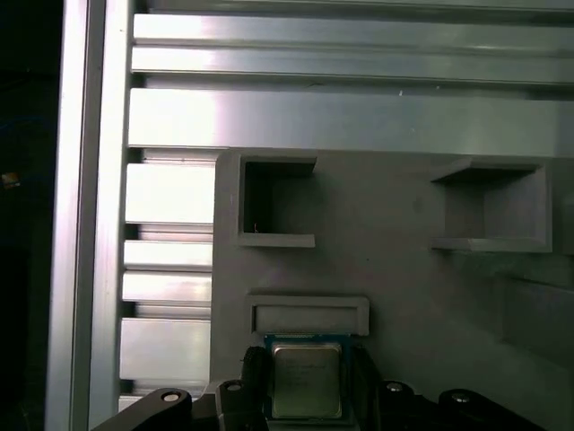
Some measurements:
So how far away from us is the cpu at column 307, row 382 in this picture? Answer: The camera is 145 mm from the cpu at column 307, row 382.
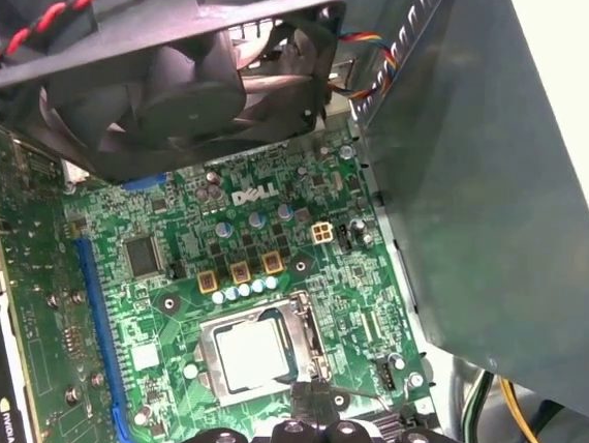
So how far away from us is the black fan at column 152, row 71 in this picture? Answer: The camera is 122 mm from the black fan at column 152, row 71.
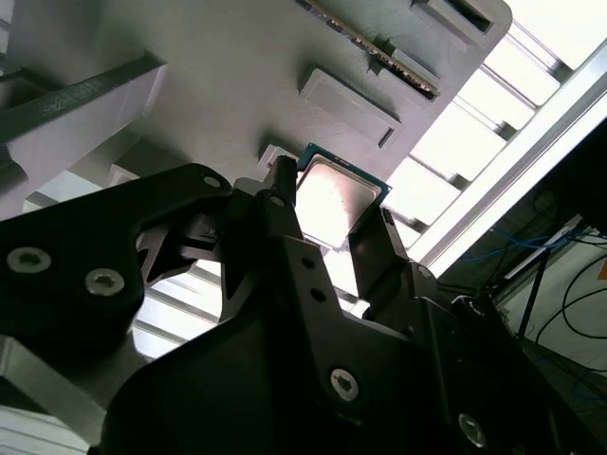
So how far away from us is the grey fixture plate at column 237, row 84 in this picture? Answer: The camera is 205 mm from the grey fixture plate at column 237, row 84.
